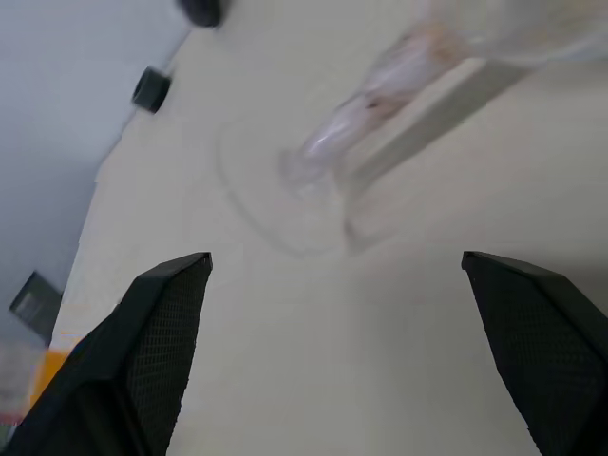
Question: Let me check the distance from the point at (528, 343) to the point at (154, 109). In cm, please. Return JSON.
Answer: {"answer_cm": 63.7}

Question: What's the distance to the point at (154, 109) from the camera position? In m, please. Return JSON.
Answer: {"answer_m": 0.601}

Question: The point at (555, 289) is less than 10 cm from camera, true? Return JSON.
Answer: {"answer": true}

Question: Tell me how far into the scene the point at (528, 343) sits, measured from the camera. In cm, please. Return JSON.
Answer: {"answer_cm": 7.5}

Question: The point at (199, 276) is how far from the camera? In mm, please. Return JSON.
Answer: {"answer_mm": 94}

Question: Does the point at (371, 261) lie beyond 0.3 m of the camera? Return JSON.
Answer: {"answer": false}

